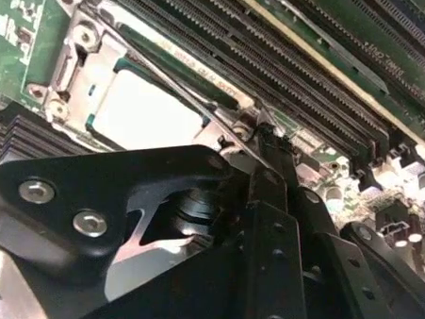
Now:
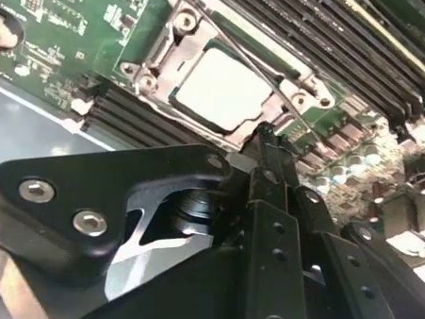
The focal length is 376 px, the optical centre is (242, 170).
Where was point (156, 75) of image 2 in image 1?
[67, 101]
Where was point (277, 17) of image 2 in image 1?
[198, 33]
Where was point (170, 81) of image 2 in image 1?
[83, 107]
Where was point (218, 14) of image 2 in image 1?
[127, 28]
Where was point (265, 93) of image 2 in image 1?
[196, 125]
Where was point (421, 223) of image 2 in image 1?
hidden
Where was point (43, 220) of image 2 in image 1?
on the gripper
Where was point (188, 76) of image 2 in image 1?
[103, 102]
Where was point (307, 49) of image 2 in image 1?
[240, 73]
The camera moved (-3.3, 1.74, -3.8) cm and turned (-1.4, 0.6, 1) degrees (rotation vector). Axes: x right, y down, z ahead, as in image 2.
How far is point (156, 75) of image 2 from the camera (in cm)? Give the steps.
Same point in image 1: (67, 101)
Lens distortion: small
Without the rotation = (67, 101) rotated by (1.4, -0.6, -1) degrees = (60, 94)
Shift in x = 60 - 156 = -96 px
Pixels from centre = 60 - 242 = -182 px
Depth = (focal length * move right - pixels from centre * move ahead) / shift = (376 * (-3.3) - (-182) * (-3.8)) / (-96) = (-1240.8 - 691.6) / (-96) = -1932.4 / (-96) = 20.1 cm
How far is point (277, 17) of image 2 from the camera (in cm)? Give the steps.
Same point in image 1: (198, 33)
Lens distortion: small
Without the rotation = (198, 33) rotated by (1.4, -0.6, -1) degrees = (191, 23)
Shift in x = 191 - 277 = -86 px
Pixels from centre = 191 - 242 = -51 px
Depth = (focal length * move right - pixels from centre * move ahead) / shift = (376 * (-3.3) - (-51) * (-3.8)) / (-86) = (-1240.8 - 193.8) / (-86) = -1434.6 / (-86) = 16.7 cm
